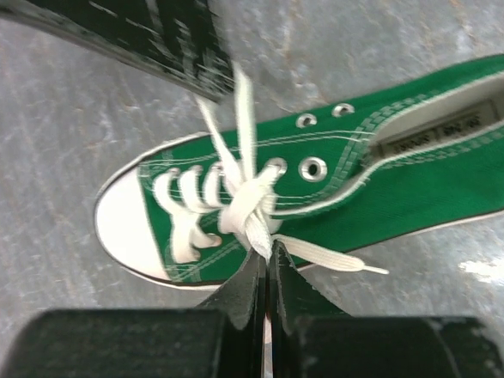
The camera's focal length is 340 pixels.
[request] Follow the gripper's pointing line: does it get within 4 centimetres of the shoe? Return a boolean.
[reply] false
